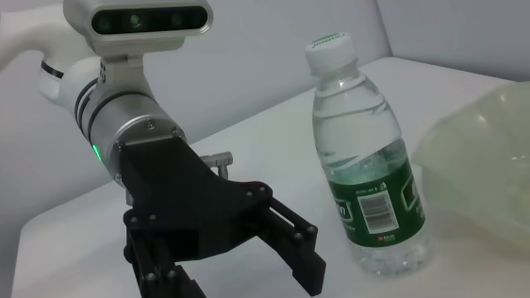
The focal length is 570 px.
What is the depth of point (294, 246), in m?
0.292
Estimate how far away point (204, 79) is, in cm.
84.7
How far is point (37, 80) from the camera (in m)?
0.788
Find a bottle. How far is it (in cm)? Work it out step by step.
Position in the image: (366, 157)
Edge pixels: (326, 37), (400, 274)
Span in pixels = sqrt((400 - 326)^2 + (274 - 37)^2) = 248 px
True span ≈ 18.0 cm
Depth = focal length * true span / span in pixels = 570 * 18.0 / 248 = 41.4 cm
